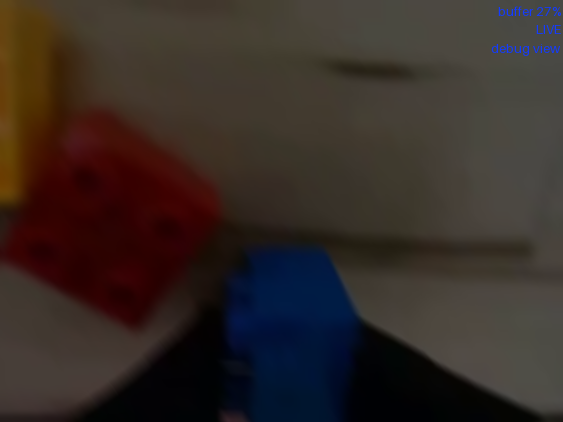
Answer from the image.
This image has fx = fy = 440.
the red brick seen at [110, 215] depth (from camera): 8.0 cm
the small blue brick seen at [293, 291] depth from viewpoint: 8.6 cm
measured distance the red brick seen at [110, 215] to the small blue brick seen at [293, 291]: 3.8 cm
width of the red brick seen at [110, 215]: 3.1 cm
